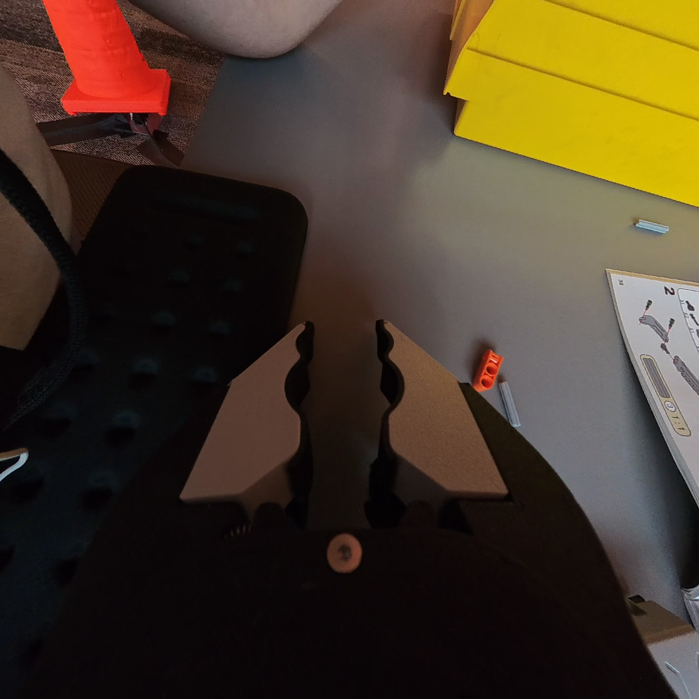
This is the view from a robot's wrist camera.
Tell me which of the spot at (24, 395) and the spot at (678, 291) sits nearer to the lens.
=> the spot at (24, 395)
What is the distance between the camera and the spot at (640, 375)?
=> 6.6in
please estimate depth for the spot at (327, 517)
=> 5.1in
